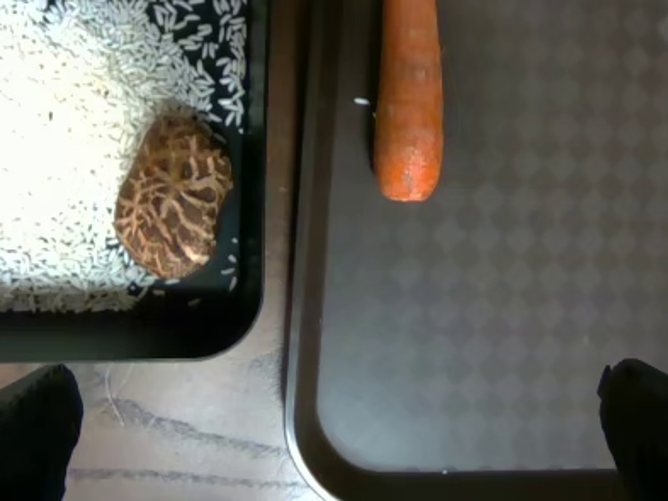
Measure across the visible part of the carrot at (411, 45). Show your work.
Actual size ≈ 2.3 cm
Endpoints: (383, 45), (439, 45)
Size in pixels = 439 - 383 = 56 px
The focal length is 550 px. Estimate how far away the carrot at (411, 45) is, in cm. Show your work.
Distance from the camera = focal length × actual size / size in pixels = 550 × 2.3 / 56 = 22.6 cm
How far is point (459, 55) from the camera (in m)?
0.253
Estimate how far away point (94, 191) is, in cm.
22.9
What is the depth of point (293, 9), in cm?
24.2
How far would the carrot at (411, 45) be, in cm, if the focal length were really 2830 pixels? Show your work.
Distance from the camera = focal length × actual size / size in pixels = 2830 × 2.3 / 56 = 116.2 cm
